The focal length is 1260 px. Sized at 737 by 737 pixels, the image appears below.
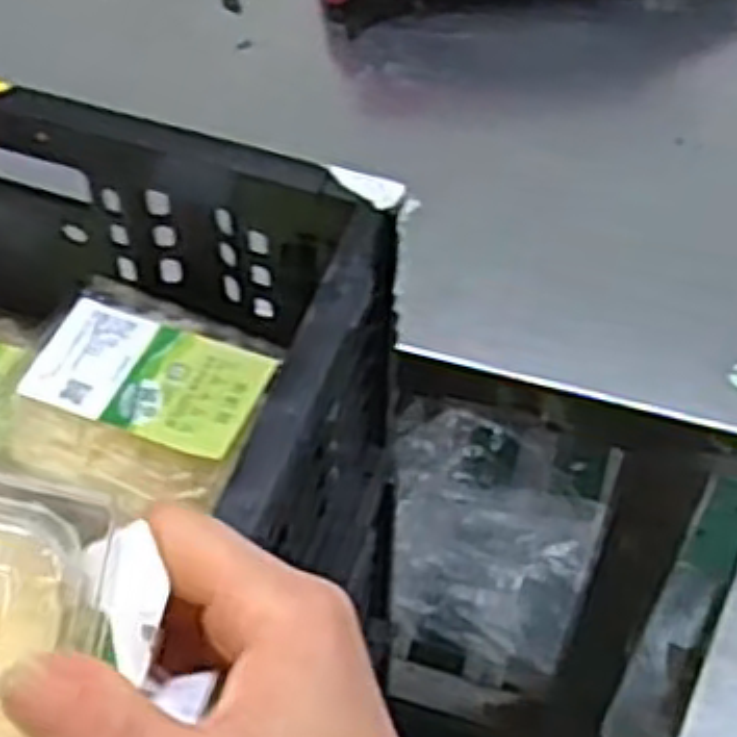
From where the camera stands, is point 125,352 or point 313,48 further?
point 313,48

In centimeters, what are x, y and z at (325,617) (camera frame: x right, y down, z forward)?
(-1.0, 5.9, 30.6)

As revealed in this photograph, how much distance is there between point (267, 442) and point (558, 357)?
1.087ft

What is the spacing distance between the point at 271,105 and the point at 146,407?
1.204 ft

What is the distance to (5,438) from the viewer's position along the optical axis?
0.55 meters

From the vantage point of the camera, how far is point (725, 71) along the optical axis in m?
0.85

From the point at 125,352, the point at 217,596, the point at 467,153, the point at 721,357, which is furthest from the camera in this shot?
the point at 467,153

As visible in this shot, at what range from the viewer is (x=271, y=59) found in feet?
2.86

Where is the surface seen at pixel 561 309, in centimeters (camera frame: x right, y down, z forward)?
(11.4, -3.6, 76.3)

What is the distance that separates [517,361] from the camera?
73.9 centimetres

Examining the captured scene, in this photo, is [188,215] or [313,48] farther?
[313,48]

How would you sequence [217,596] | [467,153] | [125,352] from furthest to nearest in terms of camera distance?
[467,153] → [125,352] → [217,596]

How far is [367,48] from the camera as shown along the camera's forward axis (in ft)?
2.87

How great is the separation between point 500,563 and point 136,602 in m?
0.93

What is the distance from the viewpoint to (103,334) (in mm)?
570

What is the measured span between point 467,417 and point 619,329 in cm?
58.9

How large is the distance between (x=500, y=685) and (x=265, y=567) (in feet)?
3.15

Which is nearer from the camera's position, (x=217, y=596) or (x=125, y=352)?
(x=217, y=596)

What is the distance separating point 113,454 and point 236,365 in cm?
6.6

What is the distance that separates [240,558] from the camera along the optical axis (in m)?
0.31

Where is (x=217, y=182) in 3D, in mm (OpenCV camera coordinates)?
(-74, -91, 610)

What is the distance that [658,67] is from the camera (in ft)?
2.81

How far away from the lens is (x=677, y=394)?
72.2 centimetres
